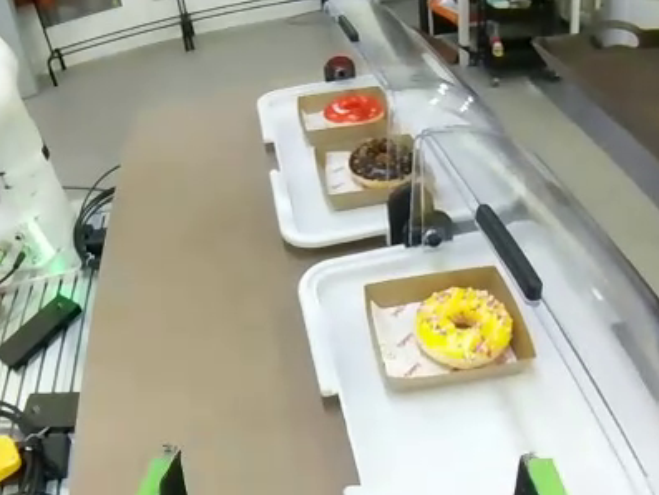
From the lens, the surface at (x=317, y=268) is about 66 cm away.
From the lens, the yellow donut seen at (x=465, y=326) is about 57 cm away.
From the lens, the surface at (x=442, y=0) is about 332 cm away.
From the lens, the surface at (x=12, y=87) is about 83 cm away.
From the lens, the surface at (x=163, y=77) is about 363 cm away.
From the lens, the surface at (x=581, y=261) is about 40 cm away.
